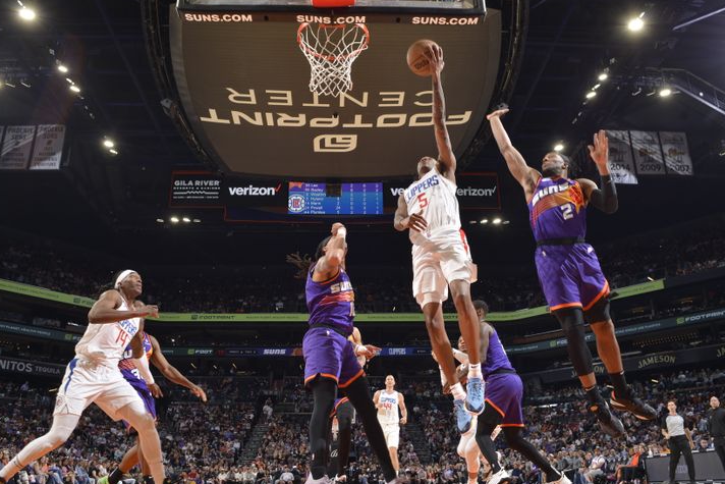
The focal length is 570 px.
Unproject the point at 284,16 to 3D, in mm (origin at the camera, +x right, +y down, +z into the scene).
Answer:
(-917, -2652, 6740)

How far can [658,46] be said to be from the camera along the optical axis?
15987mm

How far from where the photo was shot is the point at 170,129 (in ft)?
71.8

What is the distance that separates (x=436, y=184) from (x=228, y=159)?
25.6 feet

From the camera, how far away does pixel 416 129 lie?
11507 millimetres

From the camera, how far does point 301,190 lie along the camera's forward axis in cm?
2046

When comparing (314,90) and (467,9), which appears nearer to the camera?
(467,9)

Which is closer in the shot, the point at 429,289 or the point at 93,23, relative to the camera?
the point at 429,289

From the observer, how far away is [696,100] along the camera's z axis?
60.4 ft

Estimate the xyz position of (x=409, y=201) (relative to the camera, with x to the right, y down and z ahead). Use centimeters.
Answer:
(46, -39, 547)

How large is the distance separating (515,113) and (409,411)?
16158mm

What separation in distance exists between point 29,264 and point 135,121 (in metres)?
12.2

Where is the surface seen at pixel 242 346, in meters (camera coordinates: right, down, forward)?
(-6.61, 5.80, 31.46)

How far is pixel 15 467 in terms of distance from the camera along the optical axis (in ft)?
15.0

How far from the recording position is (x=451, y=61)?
33.5ft

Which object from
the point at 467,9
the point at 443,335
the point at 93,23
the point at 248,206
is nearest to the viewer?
the point at 443,335

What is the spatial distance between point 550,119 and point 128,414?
19.9 meters

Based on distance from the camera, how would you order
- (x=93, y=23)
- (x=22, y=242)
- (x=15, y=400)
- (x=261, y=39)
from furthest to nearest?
(x=22, y=242)
(x=15, y=400)
(x=93, y=23)
(x=261, y=39)

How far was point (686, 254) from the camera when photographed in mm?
29249

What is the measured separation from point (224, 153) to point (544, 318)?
24641 mm

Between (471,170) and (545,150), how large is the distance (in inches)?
138

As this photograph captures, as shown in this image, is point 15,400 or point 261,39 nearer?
point 261,39

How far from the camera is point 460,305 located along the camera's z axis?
4.71 metres
